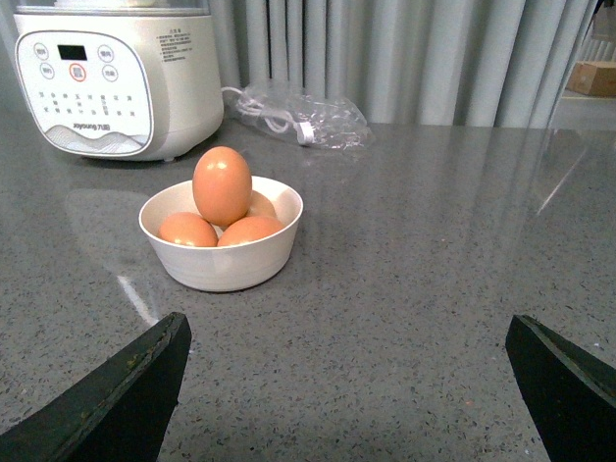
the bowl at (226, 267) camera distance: 0.254 m
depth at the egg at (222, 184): 0.272 m
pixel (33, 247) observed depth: 0.326 m
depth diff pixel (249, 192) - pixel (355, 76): -0.389 m
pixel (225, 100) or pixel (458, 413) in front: Pixel (458, 413)
